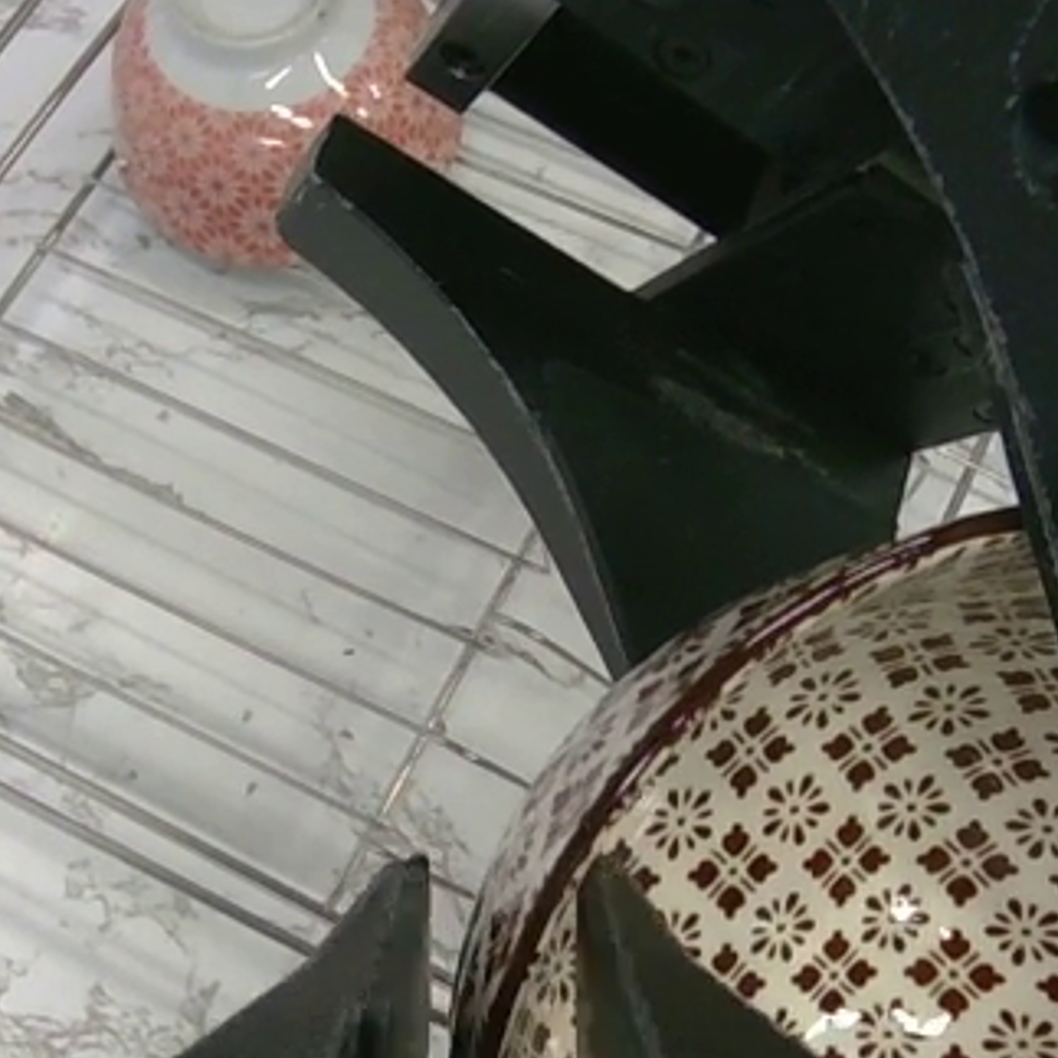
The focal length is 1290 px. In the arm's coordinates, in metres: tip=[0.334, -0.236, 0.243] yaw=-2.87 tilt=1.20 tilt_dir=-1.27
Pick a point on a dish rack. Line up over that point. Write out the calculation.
Dish rack: at (99, 515)
Going straight down, the gripper lands at: (561, 1046)
Error right in the picture ≈ -0.148 m
Error up in the picture ≈ 0.168 m
Picture right, in the arm's axes = (cos(yaw), sin(yaw)) = (cos(-2.87), sin(-2.87)) = (-0.963, -0.268)
Picture up, in the arm's axes = (-sin(yaw), cos(yaw)) = (0.268, -0.963)
Move = error right * picture right + error up * picture up = -0.148 * (-0.963, -0.268) + 0.168 * (0.268, -0.963) = (0.188, -0.122) m
New position = tip + move = (0.334, -0.236) + (0.188, -0.122) = (0.522, -0.358) m
Length of the move = sqrt(0.188^2 + (-0.122)^2) = 0.224 m
Already lined up (within 0.02 m)? 0.224 >= 0.02, so no
